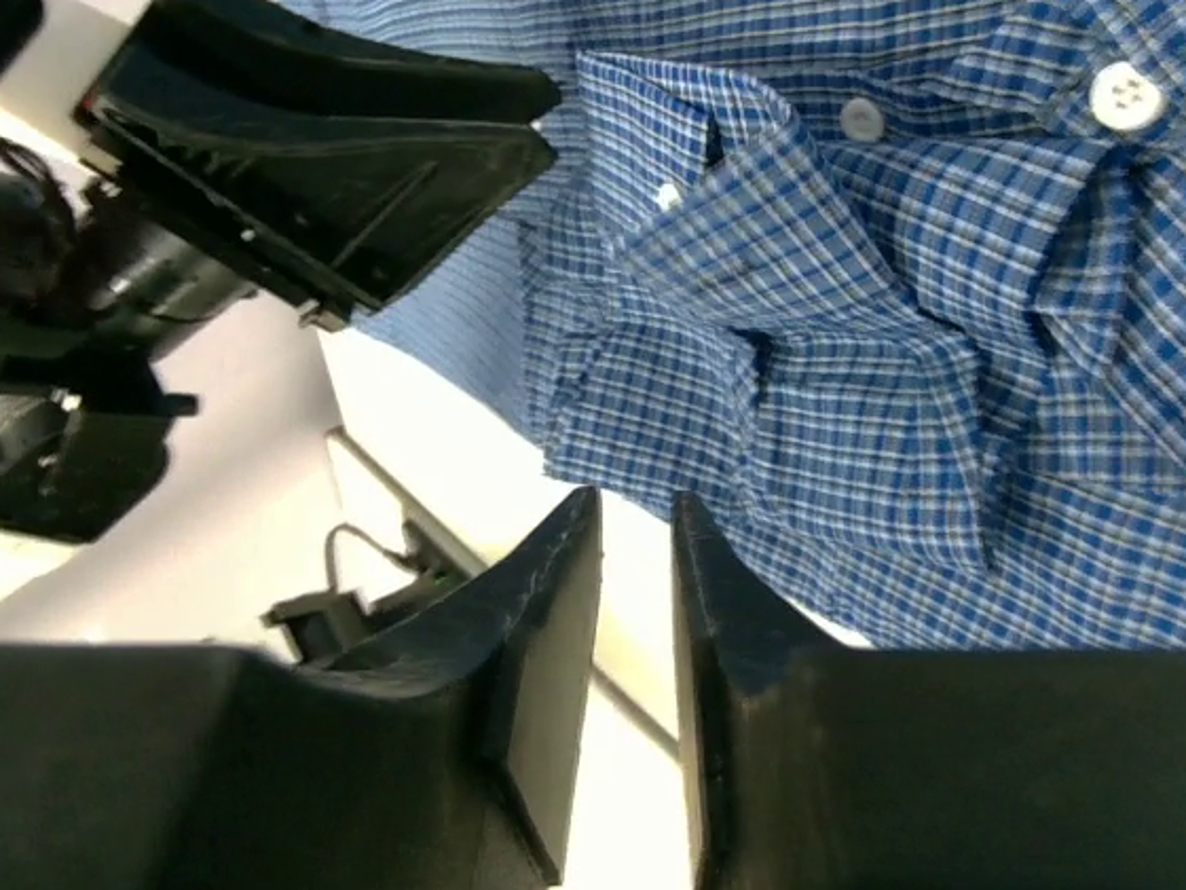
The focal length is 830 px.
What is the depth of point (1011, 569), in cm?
21.6
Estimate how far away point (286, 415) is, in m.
0.839
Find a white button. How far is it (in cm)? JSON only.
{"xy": [1127, 102], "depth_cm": 15.7}
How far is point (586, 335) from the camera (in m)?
0.361
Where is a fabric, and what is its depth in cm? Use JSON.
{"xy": [977, 366], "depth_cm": 20.2}
